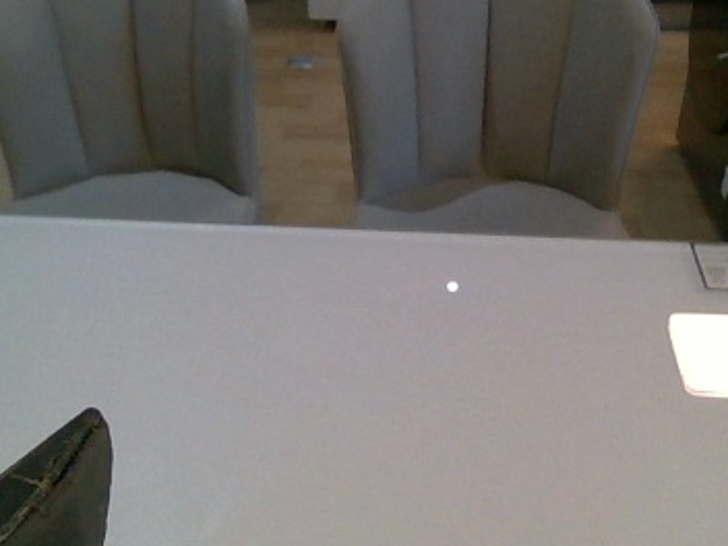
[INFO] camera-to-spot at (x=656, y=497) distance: 0.531 meters.
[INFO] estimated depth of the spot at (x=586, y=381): 0.626 meters.
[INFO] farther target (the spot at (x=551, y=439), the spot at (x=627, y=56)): The spot at (x=627, y=56).
